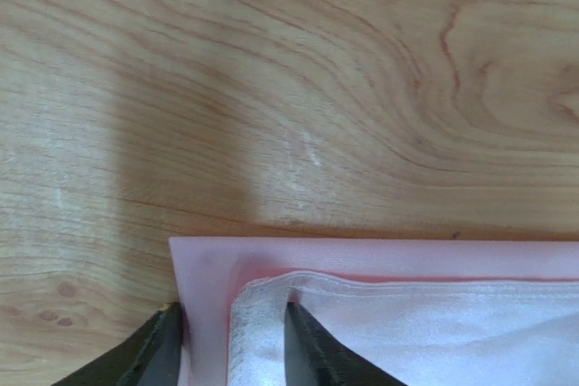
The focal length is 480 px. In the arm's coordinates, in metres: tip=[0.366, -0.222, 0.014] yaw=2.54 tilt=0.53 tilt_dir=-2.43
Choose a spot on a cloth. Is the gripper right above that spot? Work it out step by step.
Cloth: pixel (477, 339)
Where the gripper would land: (231, 313)
Gap right in the image ≈ 0.086 m
Gap up in the image ≈ -0.015 m
Image right, in the arm's axes = (cos(yaw), sin(yaw)) = (cos(2.54), sin(2.54)) = (-0.824, 0.566)
Image up, in the arm's axes = (-sin(yaw), cos(yaw)) = (-0.566, -0.824)
Move = gap right * image right + gap up * image up = 0.086 * (-0.824, 0.566) + (-0.015) * (-0.566, -0.824) = (-0.062, 0.061) m
New position = tip + move = (0.366, -0.222) + (-0.062, 0.061) = (0.304, -0.161) m
Length of the move = sqrt((-0.062)^2 + 0.061^2) = 0.087 m
Lined up (within 0.02 m)? 0.087 >= 0.02, so no
